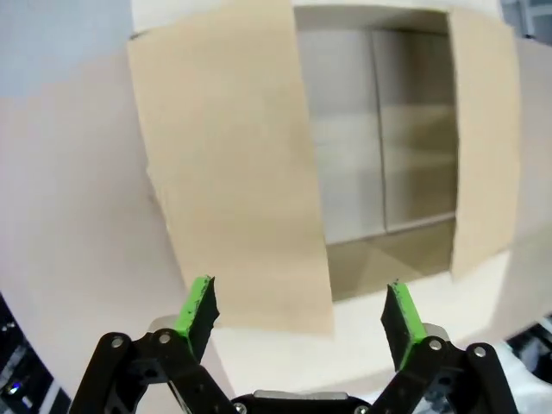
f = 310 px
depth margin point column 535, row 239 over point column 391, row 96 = 11.3 centimetres
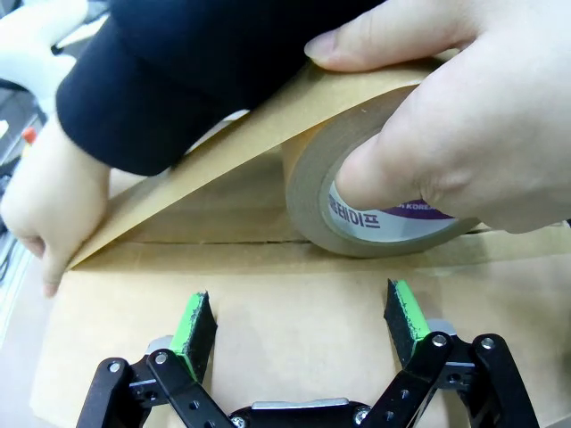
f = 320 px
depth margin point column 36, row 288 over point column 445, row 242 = 12.2 centimetres
